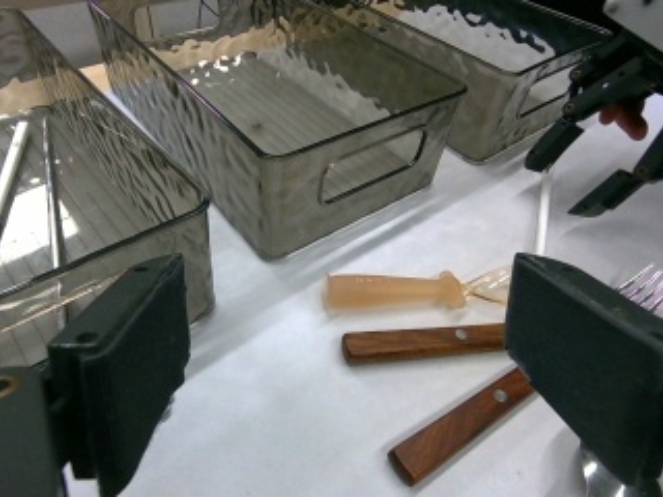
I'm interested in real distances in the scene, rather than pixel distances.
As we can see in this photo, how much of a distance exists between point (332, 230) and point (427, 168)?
3.38 inches

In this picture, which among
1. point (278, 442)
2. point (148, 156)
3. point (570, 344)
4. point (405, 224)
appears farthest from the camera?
point (405, 224)

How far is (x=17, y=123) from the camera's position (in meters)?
0.33

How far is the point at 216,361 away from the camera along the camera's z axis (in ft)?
0.72

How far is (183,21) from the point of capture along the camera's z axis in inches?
15.74

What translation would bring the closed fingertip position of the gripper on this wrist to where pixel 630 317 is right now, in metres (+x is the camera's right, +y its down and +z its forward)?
(0.042, 0.003, -0.042)

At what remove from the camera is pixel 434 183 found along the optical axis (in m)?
0.34

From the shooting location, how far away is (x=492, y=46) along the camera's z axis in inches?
18.26

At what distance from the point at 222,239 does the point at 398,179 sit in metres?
0.12

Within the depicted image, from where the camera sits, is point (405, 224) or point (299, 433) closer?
point (299, 433)

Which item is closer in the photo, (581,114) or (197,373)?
(197,373)

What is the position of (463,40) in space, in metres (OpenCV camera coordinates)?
(0.140, -0.223, 0.485)

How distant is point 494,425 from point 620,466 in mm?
153

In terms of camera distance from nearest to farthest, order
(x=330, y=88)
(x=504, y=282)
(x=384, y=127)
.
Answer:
(x=384, y=127) < (x=504, y=282) < (x=330, y=88)

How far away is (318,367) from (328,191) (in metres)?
0.13

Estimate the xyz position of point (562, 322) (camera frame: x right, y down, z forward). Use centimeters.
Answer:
(4.1, 1.3, 8.2)

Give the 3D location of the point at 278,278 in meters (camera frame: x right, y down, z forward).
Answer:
(-0.031, 0.017, 0.261)

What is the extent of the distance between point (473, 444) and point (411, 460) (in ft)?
0.12

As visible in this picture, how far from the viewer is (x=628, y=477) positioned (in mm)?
71

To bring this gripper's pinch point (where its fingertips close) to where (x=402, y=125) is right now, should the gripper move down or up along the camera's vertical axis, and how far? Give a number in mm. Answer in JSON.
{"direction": "up", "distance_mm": 79}

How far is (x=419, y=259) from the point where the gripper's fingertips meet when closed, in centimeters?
17.8

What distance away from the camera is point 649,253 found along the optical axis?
1.026 feet

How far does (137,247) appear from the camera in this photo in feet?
0.56

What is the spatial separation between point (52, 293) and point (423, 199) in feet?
0.80

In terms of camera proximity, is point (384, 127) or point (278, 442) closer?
point (278, 442)

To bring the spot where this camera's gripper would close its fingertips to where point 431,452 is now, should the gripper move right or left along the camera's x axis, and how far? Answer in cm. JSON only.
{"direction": "right", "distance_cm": 3.8}

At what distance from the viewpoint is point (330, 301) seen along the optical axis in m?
0.24
